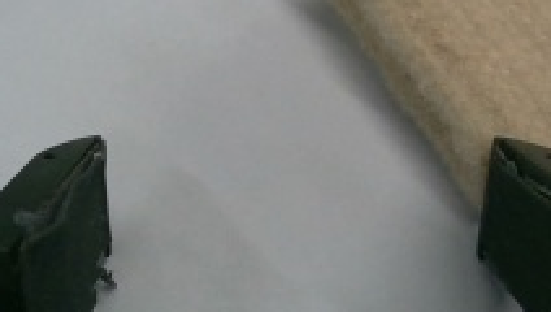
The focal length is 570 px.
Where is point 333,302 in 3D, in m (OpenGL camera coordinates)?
(0.010, -0.026, -0.102)

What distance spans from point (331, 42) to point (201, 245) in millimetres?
56

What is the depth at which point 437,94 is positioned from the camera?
10.5cm

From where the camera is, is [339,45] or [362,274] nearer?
[362,274]

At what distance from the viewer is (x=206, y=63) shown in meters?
0.125

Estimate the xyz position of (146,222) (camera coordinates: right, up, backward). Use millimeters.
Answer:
(-25, -13, -107)

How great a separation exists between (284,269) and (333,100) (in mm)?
39

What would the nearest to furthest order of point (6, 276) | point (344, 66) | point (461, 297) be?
point (6, 276)
point (461, 297)
point (344, 66)

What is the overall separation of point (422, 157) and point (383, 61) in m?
0.021

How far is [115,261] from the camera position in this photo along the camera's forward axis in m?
0.103

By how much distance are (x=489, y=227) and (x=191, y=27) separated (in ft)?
0.258

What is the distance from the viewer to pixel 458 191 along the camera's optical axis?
113 mm

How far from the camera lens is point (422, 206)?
0.111 meters

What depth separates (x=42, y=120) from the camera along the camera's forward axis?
0.116 metres

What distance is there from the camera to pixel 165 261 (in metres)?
0.103

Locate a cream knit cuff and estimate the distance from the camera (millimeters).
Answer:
(531, 27), 110 millimeters

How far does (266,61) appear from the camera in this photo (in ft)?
0.414

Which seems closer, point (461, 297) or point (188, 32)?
point (461, 297)
